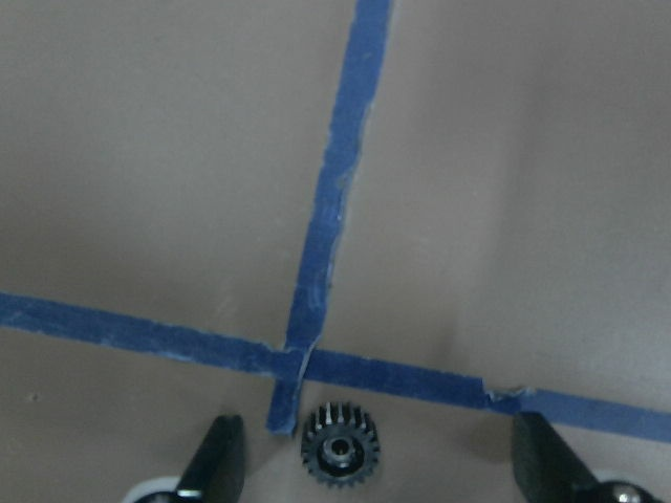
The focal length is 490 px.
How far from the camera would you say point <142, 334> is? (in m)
0.135 meters
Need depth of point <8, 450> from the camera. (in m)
0.140 meters
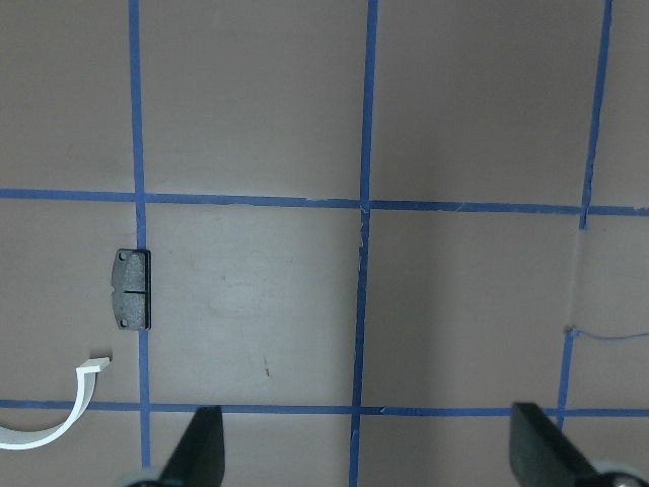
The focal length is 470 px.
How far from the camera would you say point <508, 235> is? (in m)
0.516 meters
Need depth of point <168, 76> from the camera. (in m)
0.479 meters
